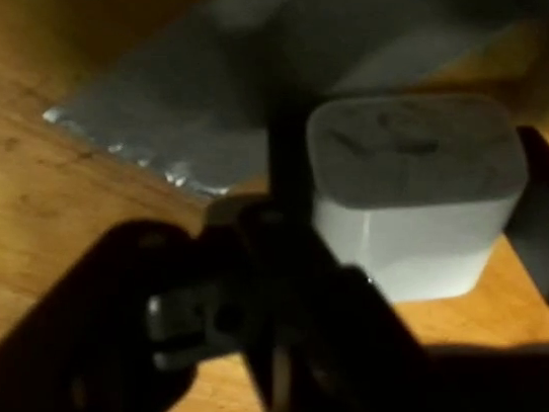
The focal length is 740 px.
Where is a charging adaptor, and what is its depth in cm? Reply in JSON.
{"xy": [402, 246], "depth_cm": 14.9}
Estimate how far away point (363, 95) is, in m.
0.158
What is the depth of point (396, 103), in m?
0.156
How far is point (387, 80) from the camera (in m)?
0.155
